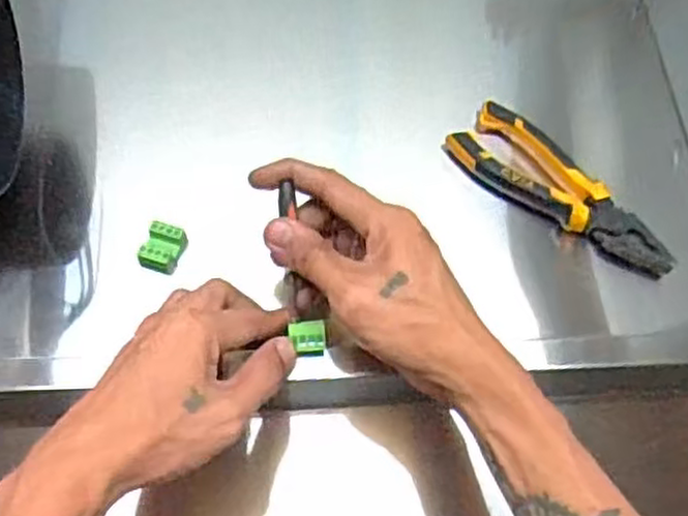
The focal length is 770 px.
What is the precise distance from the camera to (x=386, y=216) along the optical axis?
40.8 centimetres

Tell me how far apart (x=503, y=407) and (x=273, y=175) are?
176mm

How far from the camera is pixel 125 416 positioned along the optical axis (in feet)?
1.150

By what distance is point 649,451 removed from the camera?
0.681 meters

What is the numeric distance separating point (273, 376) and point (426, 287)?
0.306 ft

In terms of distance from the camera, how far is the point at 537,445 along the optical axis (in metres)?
0.363

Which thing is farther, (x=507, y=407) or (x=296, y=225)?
(x=296, y=225)

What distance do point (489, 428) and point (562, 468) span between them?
0.038 meters

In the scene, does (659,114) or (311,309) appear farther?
(659,114)

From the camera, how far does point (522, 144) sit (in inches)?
20.75

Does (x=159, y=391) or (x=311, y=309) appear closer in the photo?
(x=159, y=391)

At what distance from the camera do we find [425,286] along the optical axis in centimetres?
39.1

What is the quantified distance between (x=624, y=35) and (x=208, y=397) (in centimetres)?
46.5

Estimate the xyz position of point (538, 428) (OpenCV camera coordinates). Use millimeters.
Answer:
(92, 81, 365)

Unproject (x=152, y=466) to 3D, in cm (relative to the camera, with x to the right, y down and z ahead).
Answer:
(-8.7, 9.5, 34.9)

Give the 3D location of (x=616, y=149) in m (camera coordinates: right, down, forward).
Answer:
(0.232, -0.092, 0.661)

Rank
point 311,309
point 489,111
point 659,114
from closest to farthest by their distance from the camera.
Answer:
point 311,309, point 489,111, point 659,114

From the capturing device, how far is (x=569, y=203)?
497mm

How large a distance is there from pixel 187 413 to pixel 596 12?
0.534m

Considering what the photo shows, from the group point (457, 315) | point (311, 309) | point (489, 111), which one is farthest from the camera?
point (489, 111)

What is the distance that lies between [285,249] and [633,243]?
22.5 cm

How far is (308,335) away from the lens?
1.438 feet

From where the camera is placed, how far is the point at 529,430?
366 mm
